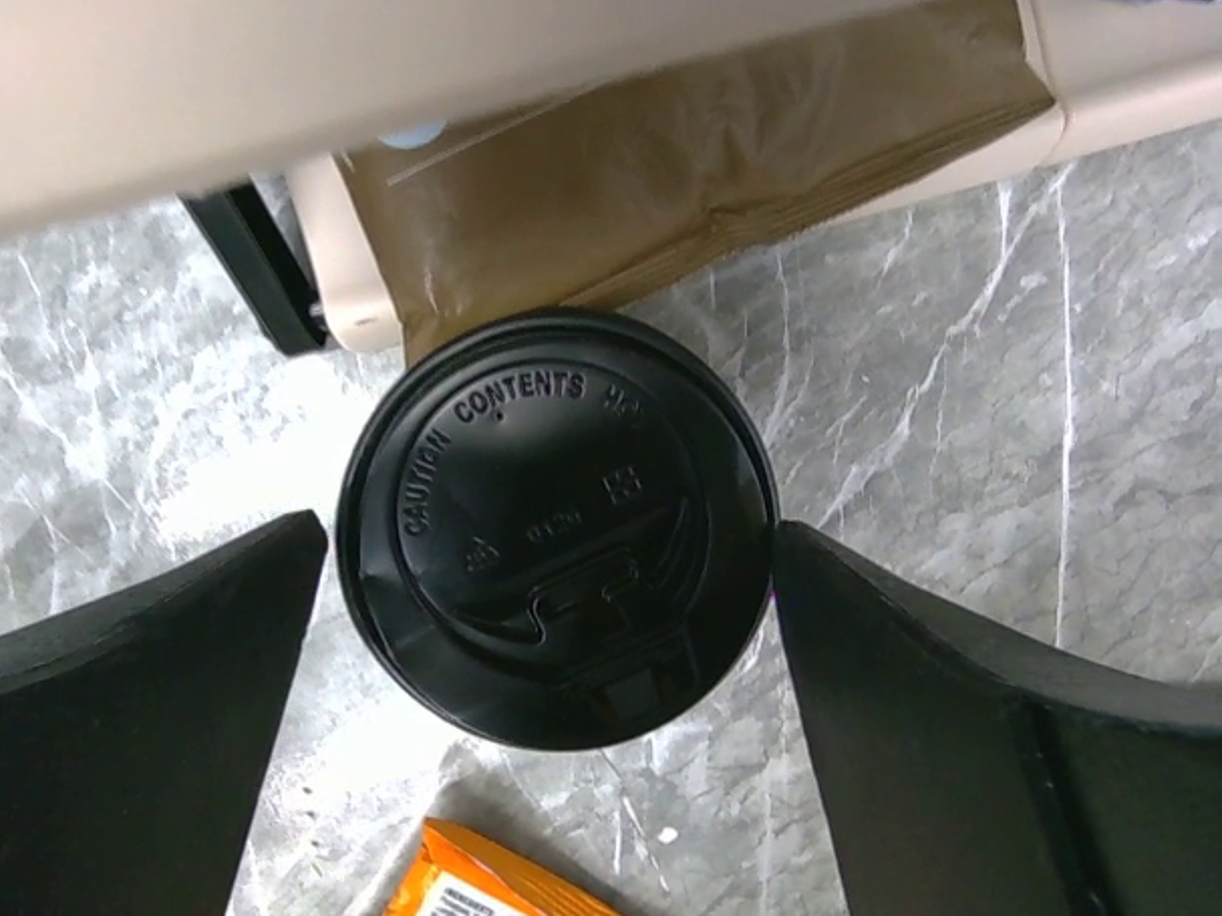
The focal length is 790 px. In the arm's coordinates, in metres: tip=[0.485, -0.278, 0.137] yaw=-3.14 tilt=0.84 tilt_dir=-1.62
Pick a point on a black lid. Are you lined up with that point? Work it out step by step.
Black lid: at (558, 518)
Where the gripper would land if it went straight down: (543, 530)
Gap right in the picture ~ 0.003 m
Gap up in the picture ~ 0.002 m
Picture right, in the arm's axes = (cos(yaw), sin(yaw)) = (cos(-3.14), sin(-3.14)) = (-1.000, -0.002)
Picture up, in the arm's axes = (-sin(yaw), cos(yaw)) = (0.002, -1.000)
Move = gap right * picture right + gap up * picture up = 0.003 * (-1.000, -0.002) + 0.002 * (0.002, -1.000) = (-0.003, -0.002) m
Goal = tip + move = (0.485, -0.278) + (-0.003, -0.002) = (0.482, -0.280) m
Length of the move = sqrt((-0.003)**2 + (-0.002)**2) = 0.004 m
Lined up (within 0.02 m)? 0.004 < 0.02, so yes
